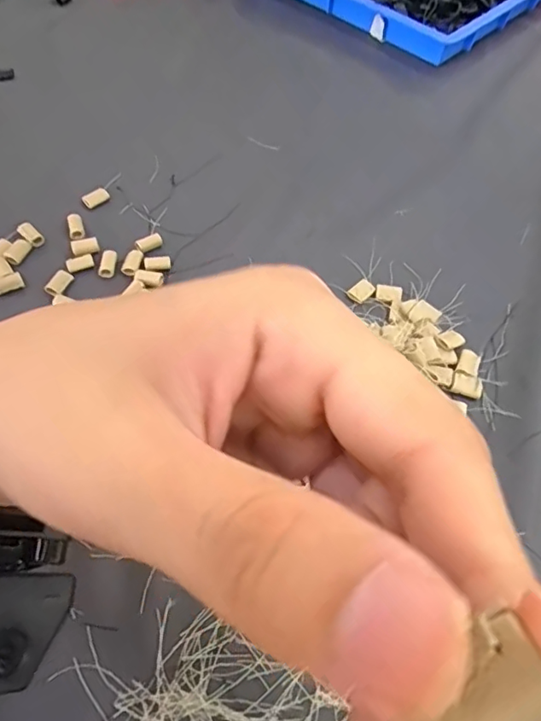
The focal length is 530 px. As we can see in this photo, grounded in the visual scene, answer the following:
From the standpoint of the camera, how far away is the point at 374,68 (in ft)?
1.94

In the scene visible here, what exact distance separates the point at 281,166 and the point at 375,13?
0.935 ft

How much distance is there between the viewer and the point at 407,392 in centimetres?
8.3

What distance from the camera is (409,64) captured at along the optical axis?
61.1 centimetres

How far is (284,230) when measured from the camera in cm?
44.5

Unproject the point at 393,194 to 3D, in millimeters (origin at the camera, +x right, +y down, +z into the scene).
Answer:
(111, -150, 471)

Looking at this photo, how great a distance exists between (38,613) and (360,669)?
0.392 feet

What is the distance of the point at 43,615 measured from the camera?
0.479 ft

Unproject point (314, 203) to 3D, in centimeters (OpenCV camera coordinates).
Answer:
(3.9, -14.1, 46.5)

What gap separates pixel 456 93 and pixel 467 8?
14.9cm

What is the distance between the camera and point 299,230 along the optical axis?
1.472 feet

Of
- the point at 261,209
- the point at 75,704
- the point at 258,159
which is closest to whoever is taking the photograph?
the point at 75,704

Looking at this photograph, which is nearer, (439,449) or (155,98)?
(439,449)

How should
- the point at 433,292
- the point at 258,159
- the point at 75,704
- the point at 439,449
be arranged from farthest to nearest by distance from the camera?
the point at 258,159 → the point at 433,292 → the point at 75,704 → the point at 439,449

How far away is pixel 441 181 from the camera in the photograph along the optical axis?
1.580 ft

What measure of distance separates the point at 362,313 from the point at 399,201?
0.439 feet

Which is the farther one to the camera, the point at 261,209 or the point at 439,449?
the point at 261,209

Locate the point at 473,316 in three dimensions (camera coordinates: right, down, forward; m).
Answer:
(0.155, -0.035, 0.402)

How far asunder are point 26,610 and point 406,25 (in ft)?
2.23

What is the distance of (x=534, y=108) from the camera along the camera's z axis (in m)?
0.55

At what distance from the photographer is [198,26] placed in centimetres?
60.4

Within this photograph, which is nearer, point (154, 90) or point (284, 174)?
point (284, 174)

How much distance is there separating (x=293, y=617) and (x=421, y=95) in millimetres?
621
